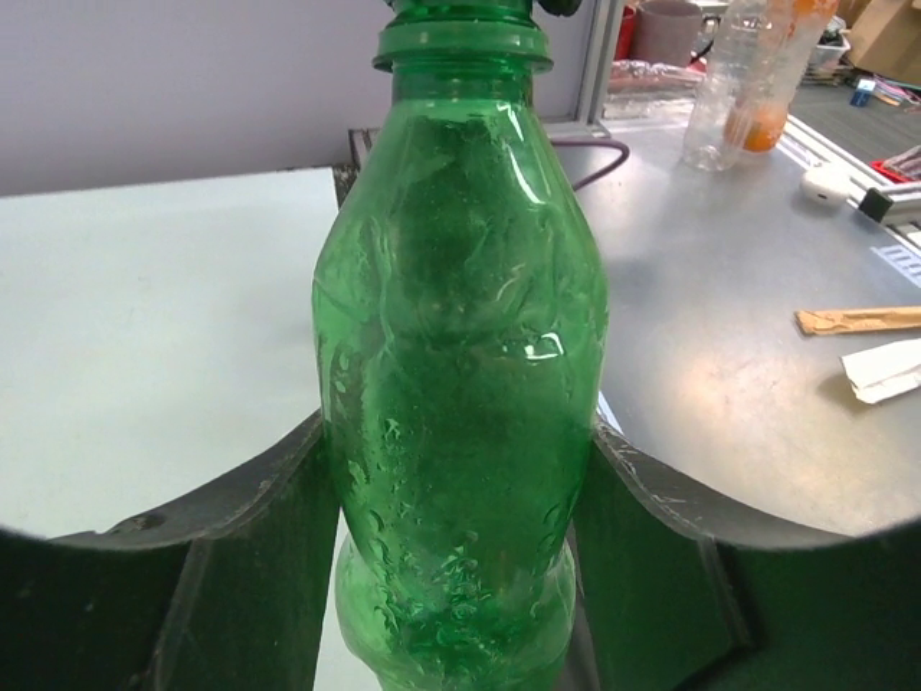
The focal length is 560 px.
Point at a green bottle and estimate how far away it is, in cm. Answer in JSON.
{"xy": [462, 287], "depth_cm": 9.2}
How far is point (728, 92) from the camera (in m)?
0.60
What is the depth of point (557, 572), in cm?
12.7
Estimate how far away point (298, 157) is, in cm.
68.0
